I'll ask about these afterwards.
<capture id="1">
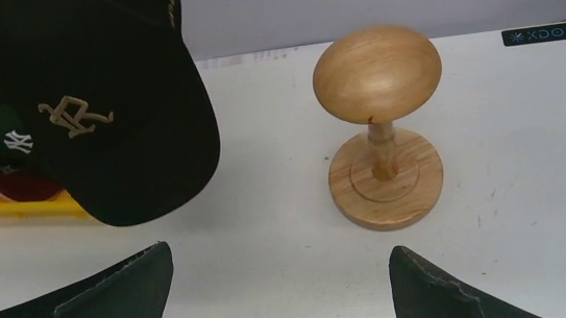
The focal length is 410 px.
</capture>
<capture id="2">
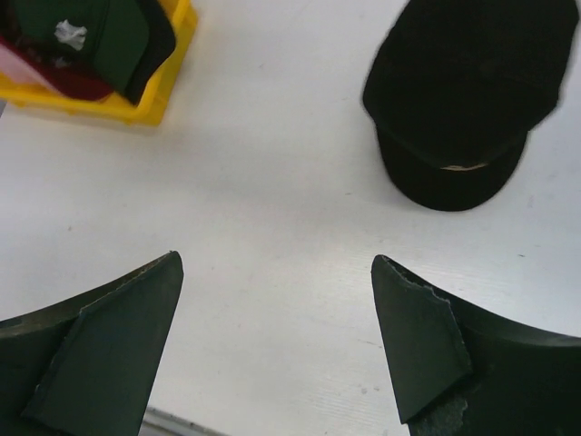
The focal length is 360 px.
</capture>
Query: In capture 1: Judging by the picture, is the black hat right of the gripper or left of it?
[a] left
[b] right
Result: [a]
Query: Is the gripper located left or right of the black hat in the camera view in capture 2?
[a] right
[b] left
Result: [b]
